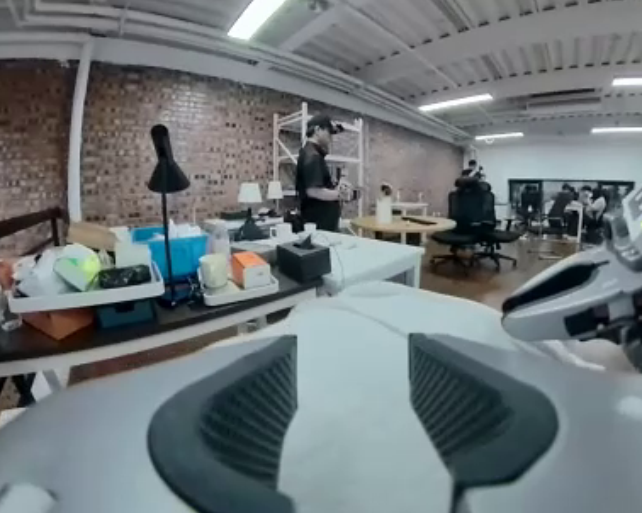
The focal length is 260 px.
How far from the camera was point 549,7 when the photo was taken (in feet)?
4.038

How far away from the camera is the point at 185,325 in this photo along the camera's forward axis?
636mm

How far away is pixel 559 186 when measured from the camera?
4370mm

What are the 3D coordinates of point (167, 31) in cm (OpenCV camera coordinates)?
(-147.2, -195.8, 162.4)

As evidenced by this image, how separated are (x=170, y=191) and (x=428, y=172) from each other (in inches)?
228.12

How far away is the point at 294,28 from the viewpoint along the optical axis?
6.381 feet

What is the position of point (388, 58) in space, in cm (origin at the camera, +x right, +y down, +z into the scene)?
(91.3, -275.9, 286.8)

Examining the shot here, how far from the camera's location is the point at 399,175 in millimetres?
4705

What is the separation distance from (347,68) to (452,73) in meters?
1.729

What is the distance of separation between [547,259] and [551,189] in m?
2.876

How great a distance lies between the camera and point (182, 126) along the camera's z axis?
7.557 ft

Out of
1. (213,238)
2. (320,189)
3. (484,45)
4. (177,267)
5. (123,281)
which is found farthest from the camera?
(484,45)

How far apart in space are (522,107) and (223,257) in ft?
19.738

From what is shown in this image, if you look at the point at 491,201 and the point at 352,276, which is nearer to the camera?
the point at 352,276

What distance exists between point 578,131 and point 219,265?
23.264 feet

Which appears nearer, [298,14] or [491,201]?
[298,14]

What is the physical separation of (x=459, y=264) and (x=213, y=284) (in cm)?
321.0

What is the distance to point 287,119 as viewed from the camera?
9.022ft

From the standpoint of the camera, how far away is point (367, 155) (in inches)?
159.37

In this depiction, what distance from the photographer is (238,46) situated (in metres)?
2.071

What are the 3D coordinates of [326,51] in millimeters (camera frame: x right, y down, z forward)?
(31, -2704, 2762)

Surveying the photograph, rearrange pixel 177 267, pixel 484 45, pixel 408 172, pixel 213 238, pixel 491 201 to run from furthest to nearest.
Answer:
pixel 408 172 > pixel 491 201 > pixel 484 45 > pixel 213 238 > pixel 177 267

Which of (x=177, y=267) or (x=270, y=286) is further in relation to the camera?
(x=177, y=267)
